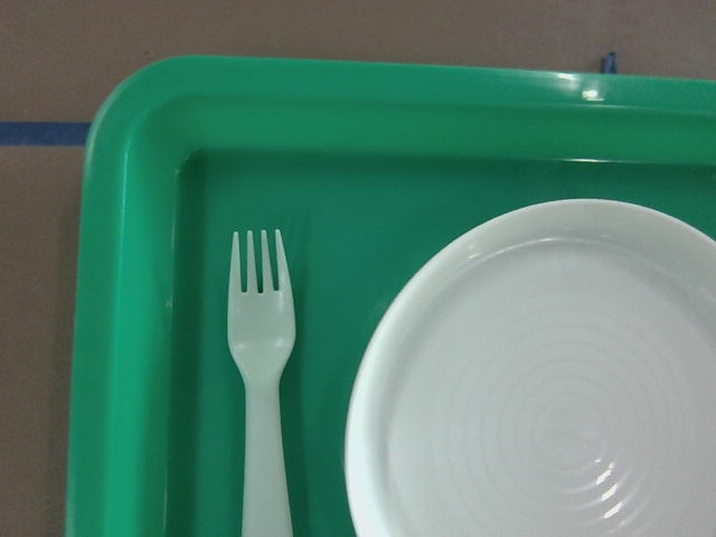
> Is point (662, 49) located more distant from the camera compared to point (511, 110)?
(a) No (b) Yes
(b)
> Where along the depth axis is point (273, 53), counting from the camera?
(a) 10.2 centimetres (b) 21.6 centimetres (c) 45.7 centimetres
(b)
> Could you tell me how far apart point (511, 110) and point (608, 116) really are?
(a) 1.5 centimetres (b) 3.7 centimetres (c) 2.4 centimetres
(b)
